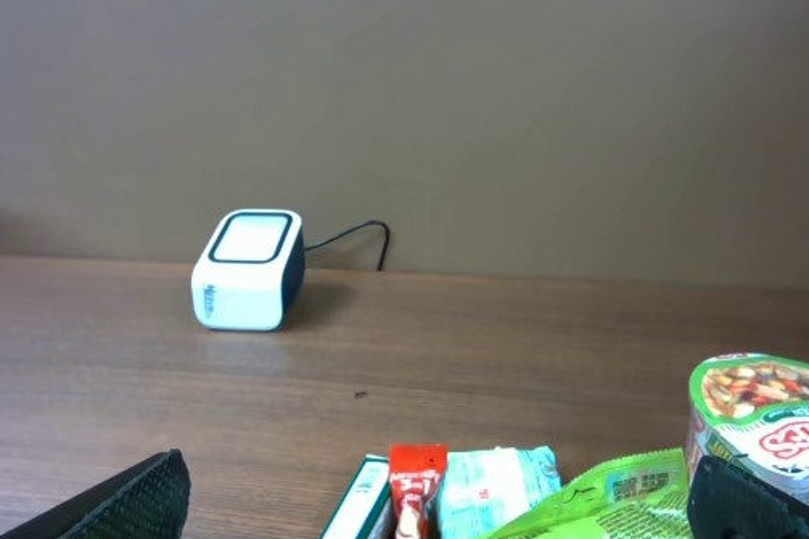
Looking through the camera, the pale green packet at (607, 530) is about twenty-three centimetres away.
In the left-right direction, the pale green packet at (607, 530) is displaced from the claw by seven centimetres right.
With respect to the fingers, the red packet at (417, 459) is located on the left.
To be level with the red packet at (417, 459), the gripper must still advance sixteen centimetres.
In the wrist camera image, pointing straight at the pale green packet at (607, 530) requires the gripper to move down.
